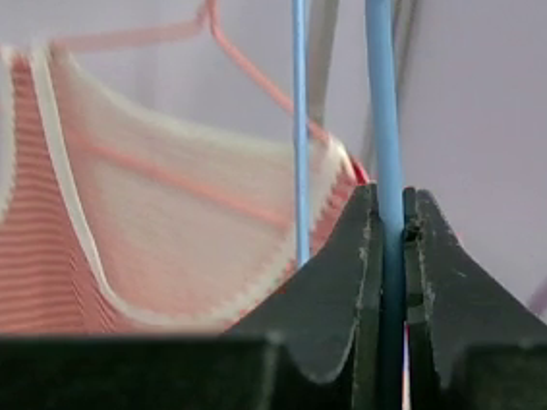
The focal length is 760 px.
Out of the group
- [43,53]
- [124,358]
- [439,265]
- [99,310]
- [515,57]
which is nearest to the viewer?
[124,358]

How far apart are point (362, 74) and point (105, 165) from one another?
49.5 centimetres

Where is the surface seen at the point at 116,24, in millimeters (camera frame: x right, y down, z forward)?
(-139, -164, 699)

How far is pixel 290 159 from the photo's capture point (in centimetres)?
48.8

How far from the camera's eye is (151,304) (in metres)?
0.568

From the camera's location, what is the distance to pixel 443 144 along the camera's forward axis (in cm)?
97.3

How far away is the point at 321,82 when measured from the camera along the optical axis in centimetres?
58.6

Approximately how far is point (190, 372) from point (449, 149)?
0.964m

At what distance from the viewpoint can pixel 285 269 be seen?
51.2cm

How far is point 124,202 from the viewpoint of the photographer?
0.563m

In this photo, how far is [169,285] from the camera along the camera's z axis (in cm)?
56.8

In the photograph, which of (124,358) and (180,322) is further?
(180,322)

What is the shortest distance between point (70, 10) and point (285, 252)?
0.307m

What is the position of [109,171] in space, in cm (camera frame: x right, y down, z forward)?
(-11.2, -2.5, 55.7)

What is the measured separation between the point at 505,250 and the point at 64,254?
565mm

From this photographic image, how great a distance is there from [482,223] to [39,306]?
0.561 m

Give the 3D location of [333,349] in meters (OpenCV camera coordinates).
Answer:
(0.006, 0.014, 0.077)

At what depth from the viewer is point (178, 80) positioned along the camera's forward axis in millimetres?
776

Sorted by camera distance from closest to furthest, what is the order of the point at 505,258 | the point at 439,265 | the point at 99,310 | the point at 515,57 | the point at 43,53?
1. the point at 439,265
2. the point at 43,53
3. the point at 99,310
4. the point at 515,57
5. the point at 505,258

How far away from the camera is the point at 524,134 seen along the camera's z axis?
87.8 centimetres

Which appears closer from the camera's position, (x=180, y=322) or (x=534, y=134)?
(x=180, y=322)

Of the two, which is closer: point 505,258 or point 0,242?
point 0,242

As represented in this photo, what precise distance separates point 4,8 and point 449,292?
0.605 m
